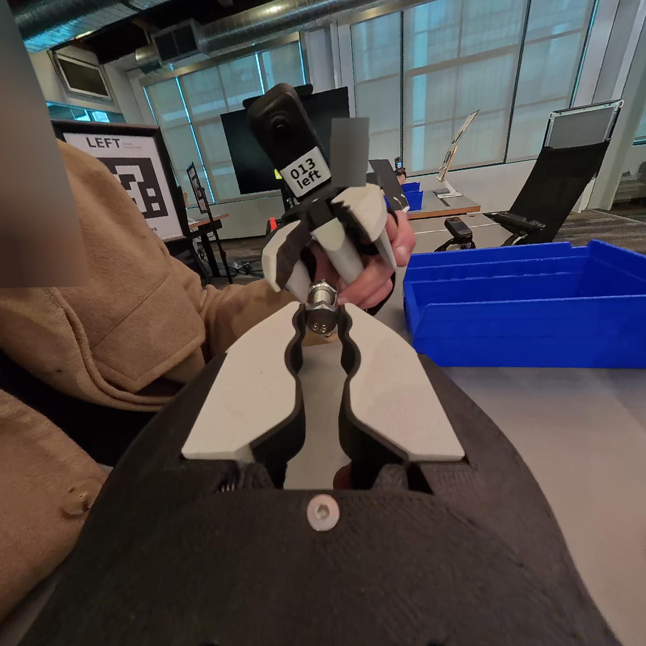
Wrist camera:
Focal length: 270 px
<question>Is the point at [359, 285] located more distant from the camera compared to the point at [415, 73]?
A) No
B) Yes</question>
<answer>A)</answer>
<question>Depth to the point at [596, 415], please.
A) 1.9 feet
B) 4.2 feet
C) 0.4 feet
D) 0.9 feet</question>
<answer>D)</answer>
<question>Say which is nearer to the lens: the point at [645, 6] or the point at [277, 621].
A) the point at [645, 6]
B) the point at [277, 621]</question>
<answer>B)</answer>
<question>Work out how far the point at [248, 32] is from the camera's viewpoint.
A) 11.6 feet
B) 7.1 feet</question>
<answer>A)</answer>
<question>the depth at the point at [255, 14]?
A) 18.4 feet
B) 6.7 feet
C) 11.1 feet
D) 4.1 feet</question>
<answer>C)</answer>
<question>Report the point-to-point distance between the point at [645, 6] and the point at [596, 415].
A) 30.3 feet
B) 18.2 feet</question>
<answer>B)</answer>
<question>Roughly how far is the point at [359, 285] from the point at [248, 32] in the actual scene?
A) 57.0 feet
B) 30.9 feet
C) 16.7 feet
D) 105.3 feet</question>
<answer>C)</answer>
